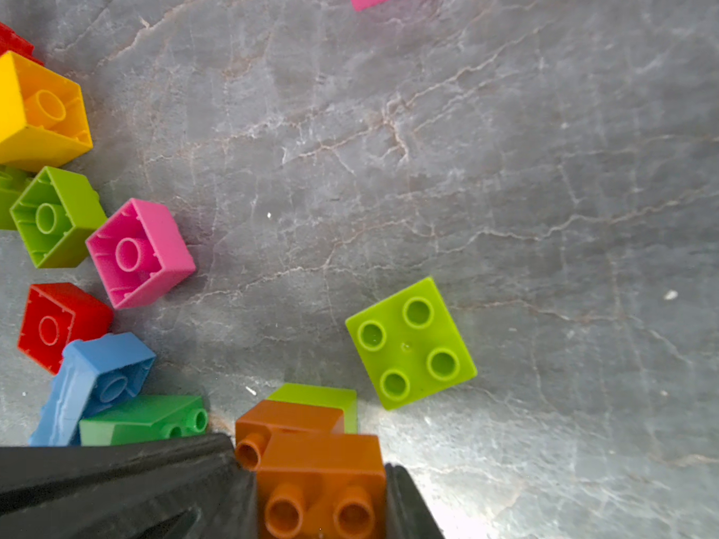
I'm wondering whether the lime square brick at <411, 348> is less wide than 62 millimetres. yes
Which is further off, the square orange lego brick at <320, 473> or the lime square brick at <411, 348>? the lime square brick
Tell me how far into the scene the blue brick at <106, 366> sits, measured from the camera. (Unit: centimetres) 14.9 centimetres
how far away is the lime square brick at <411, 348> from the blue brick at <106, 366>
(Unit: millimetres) 125 millimetres
